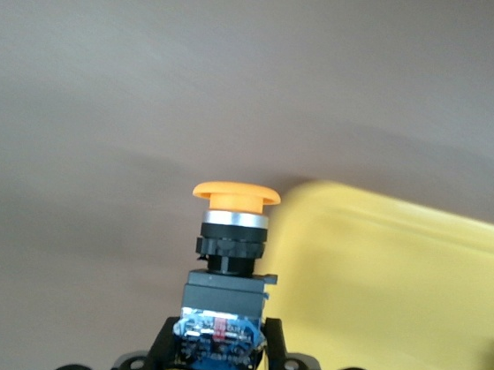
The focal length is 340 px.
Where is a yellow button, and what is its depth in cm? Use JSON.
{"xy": [231, 196], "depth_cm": 14.1}
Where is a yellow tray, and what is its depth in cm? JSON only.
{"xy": [406, 291], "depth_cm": 26.5}
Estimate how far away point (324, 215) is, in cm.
24.9
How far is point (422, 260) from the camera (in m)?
0.257
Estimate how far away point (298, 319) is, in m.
0.274
